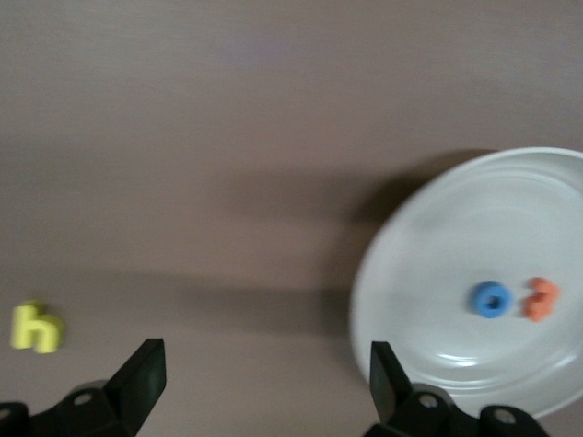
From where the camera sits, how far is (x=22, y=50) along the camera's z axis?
0.193m

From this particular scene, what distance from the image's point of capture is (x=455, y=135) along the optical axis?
0.706ft

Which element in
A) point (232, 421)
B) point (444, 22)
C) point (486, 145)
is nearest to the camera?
point (444, 22)

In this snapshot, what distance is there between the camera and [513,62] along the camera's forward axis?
20.5 cm

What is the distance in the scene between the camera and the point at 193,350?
250 mm

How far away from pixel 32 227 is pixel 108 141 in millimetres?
75

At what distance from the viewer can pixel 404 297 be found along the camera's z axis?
24.1 centimetres

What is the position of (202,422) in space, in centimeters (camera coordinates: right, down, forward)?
(-6.8, 15.6, 26.9)

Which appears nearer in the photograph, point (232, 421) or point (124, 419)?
point (124, 419)

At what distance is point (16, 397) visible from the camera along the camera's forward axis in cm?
25.6

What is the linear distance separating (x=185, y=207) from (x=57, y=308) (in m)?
0.114

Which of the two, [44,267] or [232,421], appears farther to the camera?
[232,421]

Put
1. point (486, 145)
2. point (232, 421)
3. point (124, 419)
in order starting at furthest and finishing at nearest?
1. point (232, 421)
2. point (486, 145)
3. point (124, 419)

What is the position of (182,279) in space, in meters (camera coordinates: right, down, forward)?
(-0.071, 0.040, 0.234)

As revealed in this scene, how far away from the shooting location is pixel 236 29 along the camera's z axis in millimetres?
194

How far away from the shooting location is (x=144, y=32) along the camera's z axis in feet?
0.633

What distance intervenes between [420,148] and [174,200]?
0.154m

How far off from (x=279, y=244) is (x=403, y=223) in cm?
7.9

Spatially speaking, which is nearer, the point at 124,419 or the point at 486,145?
the point at 124,419

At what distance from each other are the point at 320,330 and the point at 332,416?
0.257ft

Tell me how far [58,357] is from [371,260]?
0.226 meters

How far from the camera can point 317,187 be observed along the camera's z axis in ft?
0.724

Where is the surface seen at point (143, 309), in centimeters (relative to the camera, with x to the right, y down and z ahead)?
(-10.0, 6.1, 23.9)
